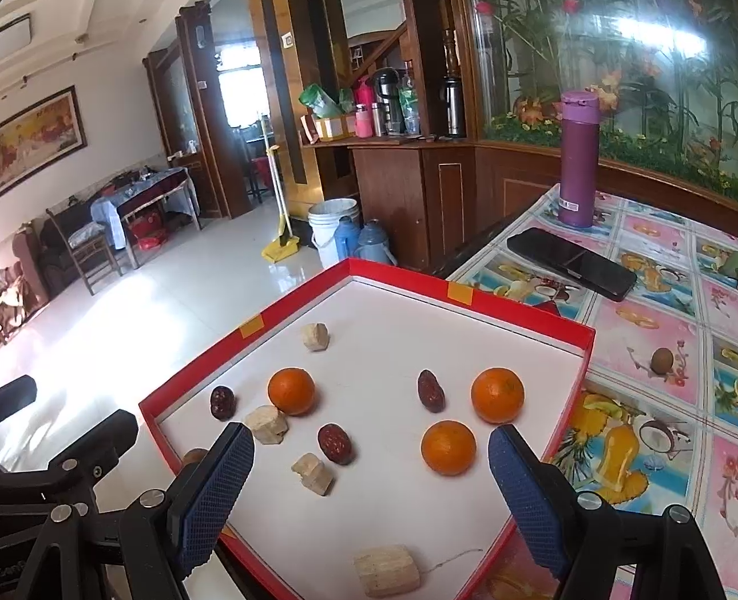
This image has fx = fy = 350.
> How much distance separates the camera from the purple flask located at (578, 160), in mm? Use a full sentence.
From where the picture was taken, the purple flask located at (578, 160) is about 441 millimetres away.
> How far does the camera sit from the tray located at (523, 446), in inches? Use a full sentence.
The camera sees the tray located at (523, 446) at a depth of 3.5 inches.
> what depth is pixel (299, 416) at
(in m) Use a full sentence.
The z-distance from the camera to pixel (299, 416) is 0.233 metres.
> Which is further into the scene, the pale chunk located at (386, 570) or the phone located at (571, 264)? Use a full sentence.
Between the pale chunk located at (386, 570) and the phone located at (571, 264), the object deeper in the scene is the phone.
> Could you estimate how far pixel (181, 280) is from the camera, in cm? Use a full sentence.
From where the picture was taken, pixel (181, 280) is about 235.7 centimetres away.
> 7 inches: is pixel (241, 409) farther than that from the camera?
Yes
